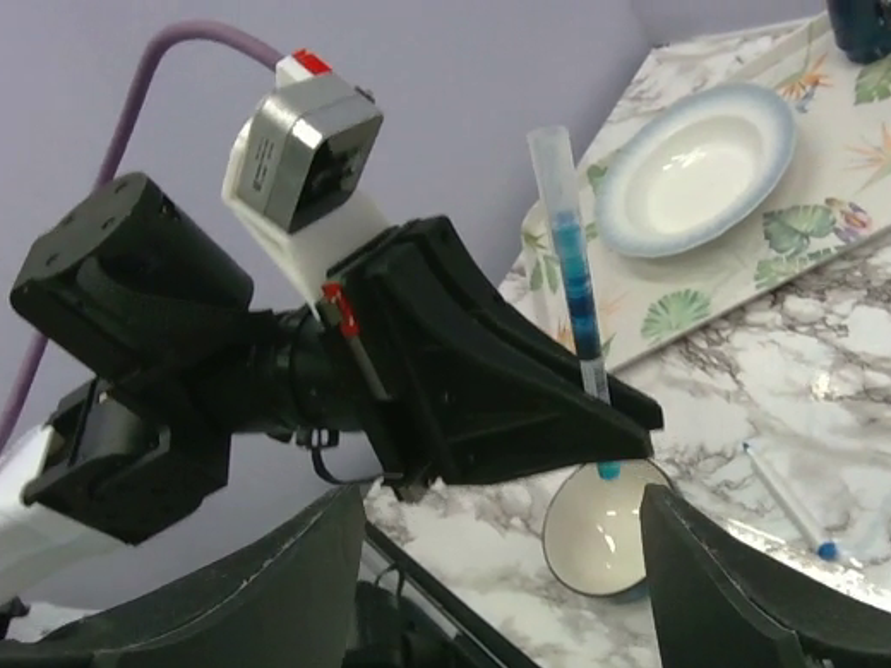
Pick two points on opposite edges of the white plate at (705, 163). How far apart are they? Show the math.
Actual span ≈ 20.5 cm
Opposite edges: (602, 236), (788, 107)
Span in the image = √((788 − 602)² + (236 − 107)²) = 226 px
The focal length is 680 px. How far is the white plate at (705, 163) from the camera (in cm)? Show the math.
Depth = focal length × actual span / span in the image = 680 × 20.5 / 226 = 61.7 cm
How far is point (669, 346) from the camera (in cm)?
62.8
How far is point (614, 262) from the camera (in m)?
0.718
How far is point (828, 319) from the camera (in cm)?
54.4
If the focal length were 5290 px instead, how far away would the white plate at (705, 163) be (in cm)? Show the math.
Depth = focal length × actual span / span in the image = 5290 × 20.5 / 226 = 479.8 cm
